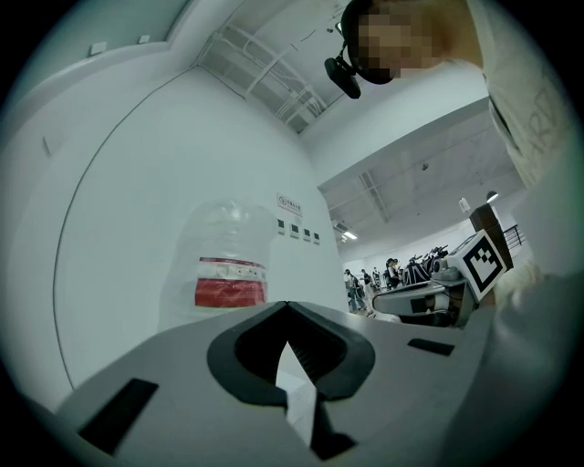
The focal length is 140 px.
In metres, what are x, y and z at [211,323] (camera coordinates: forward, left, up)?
(0.061, 0.044, -0.049)

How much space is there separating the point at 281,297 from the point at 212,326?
0.667 m

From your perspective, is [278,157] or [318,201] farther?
[318,201]

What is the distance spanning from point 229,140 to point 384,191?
4.234 metres

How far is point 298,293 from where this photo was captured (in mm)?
765

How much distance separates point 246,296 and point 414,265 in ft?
7.055

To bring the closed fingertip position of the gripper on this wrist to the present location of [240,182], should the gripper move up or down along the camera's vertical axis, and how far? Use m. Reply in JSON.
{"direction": "up", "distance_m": 0.341}

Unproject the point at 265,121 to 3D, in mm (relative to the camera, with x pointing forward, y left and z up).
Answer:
(1265, 296, 1244)

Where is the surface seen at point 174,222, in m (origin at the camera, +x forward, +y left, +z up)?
(0.411, 0.425, 0.042)

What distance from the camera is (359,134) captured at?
1302mm

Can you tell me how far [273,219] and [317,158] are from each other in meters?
1.656

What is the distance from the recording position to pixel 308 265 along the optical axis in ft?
3.037

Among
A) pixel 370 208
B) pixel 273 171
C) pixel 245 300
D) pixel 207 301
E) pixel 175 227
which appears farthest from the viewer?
pixel 370 208

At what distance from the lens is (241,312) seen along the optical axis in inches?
3.14

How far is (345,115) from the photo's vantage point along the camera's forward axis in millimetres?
1482

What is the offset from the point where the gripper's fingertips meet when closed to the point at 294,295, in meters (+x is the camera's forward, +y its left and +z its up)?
(0.622, -0.006, -0.297)

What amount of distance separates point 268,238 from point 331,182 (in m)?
1.399

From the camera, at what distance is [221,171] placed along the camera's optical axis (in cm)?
64.6

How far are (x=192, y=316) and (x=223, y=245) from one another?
0.533 feet

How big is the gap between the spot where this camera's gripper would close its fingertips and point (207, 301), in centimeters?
22.5

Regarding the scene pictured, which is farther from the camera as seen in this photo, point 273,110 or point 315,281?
point 273,110

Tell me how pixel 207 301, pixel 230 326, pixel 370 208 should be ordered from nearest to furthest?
pixel 230 326, pixel 207 301, pixel 370 208

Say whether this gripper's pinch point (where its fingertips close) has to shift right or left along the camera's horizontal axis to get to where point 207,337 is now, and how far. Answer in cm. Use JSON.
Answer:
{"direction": "left", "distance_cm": 4.7}

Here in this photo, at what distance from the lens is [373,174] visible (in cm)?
301.2

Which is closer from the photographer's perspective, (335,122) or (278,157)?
(278,157)

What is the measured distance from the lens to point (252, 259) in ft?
1.070

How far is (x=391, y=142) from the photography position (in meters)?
1.039
